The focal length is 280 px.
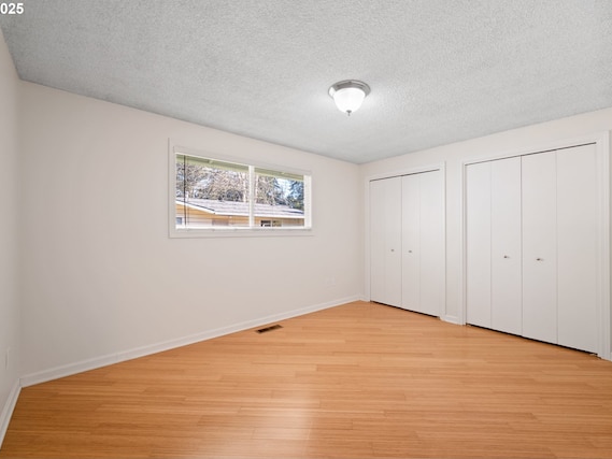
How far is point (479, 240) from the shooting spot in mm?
3556

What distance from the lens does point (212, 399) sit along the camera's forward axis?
2107 millimetres

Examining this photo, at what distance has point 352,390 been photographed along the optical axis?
217 cm

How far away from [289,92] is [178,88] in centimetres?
95

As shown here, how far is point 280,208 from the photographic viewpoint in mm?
4115

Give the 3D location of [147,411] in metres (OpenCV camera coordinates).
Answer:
(-1.07, 1.24, 1.98)

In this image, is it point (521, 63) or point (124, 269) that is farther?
point (124, 269)

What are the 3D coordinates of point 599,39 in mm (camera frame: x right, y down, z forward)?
(1831, -1186, 1673)

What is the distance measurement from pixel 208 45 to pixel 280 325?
10.2 ft

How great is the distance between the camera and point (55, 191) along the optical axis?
248 cm

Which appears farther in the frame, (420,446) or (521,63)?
(521,63)

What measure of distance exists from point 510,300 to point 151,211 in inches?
164

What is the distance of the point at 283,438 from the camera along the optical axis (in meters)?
1.69

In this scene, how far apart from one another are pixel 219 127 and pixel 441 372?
340cm

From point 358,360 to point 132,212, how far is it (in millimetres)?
2622

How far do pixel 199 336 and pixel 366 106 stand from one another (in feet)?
10.00

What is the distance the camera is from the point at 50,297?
2444 mm

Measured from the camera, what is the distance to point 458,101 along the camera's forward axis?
2.56 m

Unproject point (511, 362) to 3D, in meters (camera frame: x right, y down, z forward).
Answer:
(1.93, 1.25, 2.56)

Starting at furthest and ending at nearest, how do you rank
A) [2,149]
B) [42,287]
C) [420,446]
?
1. [42,287]
2. [2,149]
3. [420,446]

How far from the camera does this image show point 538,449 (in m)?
1.52

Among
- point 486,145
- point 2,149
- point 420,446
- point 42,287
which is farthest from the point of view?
point 486,145

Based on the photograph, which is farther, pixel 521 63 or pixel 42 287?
pixel 42 287
